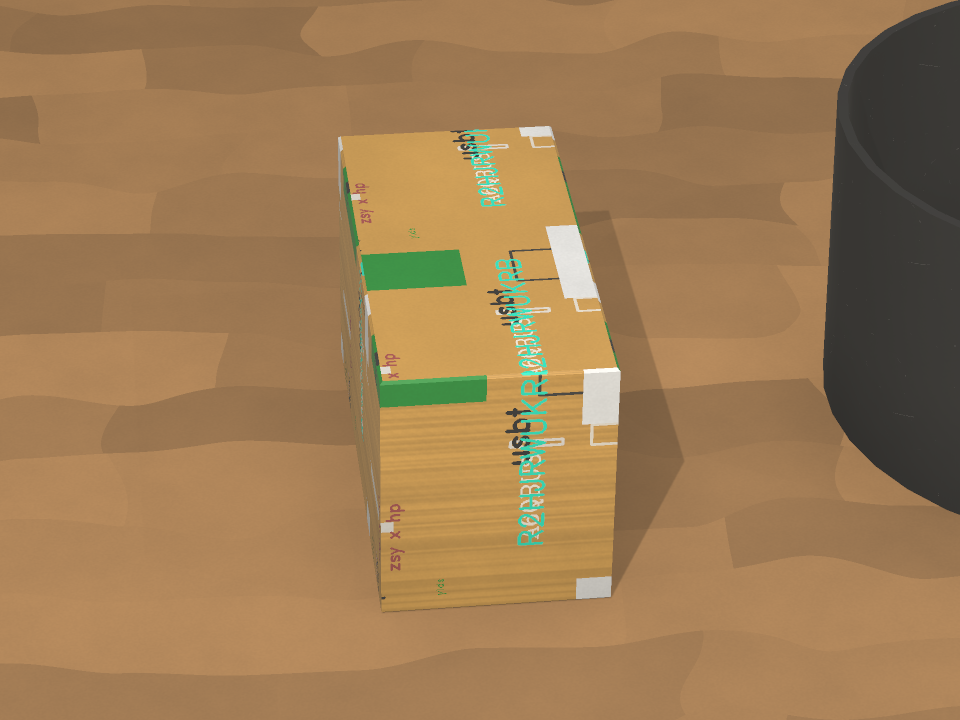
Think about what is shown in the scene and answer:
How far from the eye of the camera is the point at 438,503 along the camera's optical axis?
851 mm

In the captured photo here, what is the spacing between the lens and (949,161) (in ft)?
3.29

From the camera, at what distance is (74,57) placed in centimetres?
113.8

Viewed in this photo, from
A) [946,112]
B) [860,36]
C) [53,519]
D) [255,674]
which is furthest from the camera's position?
[860,36]

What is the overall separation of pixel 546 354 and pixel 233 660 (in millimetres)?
119

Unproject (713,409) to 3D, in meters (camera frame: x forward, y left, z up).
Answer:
(0.955, -0.071, -0.015)

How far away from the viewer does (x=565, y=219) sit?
2.944 feet

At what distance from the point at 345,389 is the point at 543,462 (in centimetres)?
13.0

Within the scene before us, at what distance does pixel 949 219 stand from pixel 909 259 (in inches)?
0.87

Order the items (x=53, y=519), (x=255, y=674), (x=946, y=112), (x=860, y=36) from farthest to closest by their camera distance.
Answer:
1. (x=860, y=36)
2. (x=946, y=112)
3. (x=53, y=519)
4. (x=255, y=674)

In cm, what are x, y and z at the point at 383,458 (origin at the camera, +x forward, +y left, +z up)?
(84.1, 2.6, -2.6)

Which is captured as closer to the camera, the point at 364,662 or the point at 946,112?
the point at 364,662

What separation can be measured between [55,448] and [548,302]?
16.8 centimetres

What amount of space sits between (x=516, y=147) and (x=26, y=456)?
17.2 cm

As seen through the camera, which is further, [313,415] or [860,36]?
[860,36]

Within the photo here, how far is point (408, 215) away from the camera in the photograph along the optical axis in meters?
0.90

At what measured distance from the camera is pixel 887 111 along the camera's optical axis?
972 mm

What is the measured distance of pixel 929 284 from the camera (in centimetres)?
88.0

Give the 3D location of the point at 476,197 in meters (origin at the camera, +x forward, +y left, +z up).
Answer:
(0.907, 0.001, 0.047)

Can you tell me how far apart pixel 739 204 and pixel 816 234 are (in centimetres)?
3.1

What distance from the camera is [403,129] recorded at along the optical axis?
1.10 meters

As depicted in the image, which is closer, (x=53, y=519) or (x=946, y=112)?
(x=53, y=519)

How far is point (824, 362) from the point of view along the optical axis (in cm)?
96.5
